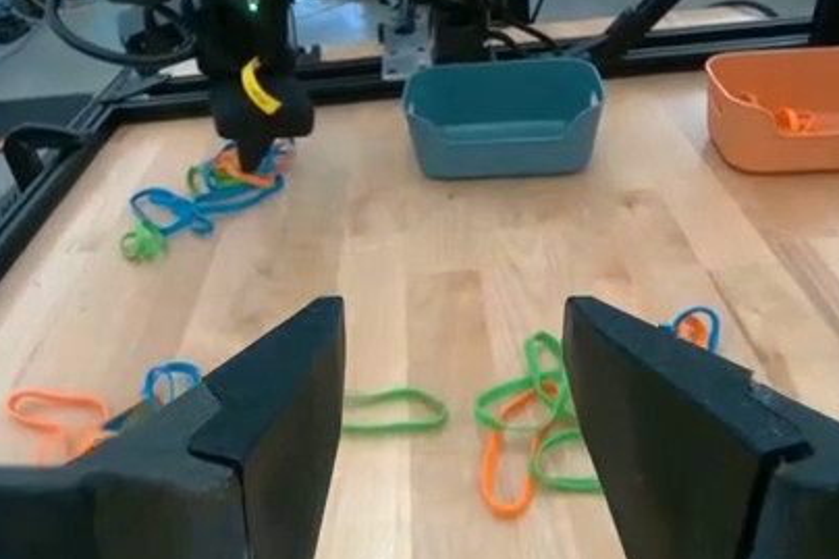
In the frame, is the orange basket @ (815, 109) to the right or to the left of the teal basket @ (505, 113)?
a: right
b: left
a
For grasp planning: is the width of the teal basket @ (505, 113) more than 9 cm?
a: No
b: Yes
b
